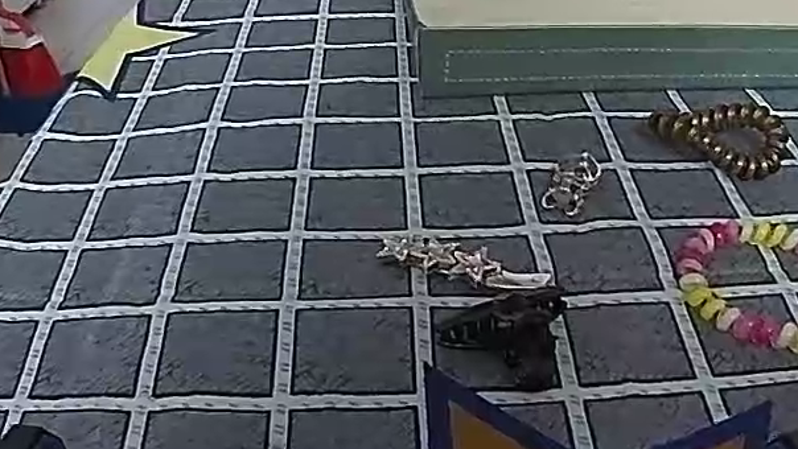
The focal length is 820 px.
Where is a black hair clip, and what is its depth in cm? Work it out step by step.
Pixel: (514, 324)
Edges: (438, 327), (552, 340)
Apparent size = sqrt((552 - 438)^2 + (340 - 327)^2) = 115 px
True size: about 3.5 cm
Depth = focal length * true size / apparent size = 820 * 3.5 / 115 = 25.0 cm
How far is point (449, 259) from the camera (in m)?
0.273
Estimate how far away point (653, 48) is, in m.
0.364
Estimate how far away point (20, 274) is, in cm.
28.0
